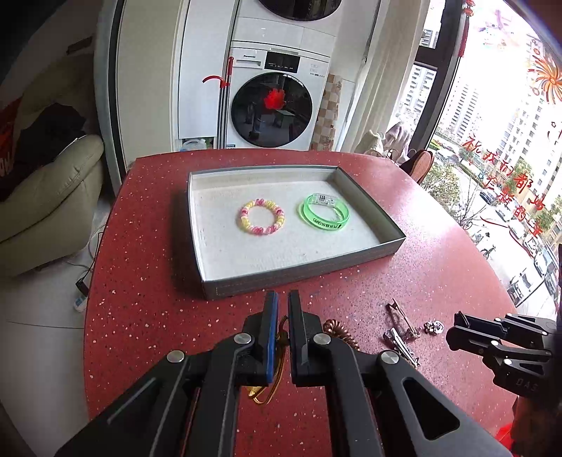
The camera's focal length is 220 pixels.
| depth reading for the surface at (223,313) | 0.210 meters |
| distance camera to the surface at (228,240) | 0.275 meters |
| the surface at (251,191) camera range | 0.360 meters |
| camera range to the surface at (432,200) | 0.504 meters |
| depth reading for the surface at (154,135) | 0.770 meters |
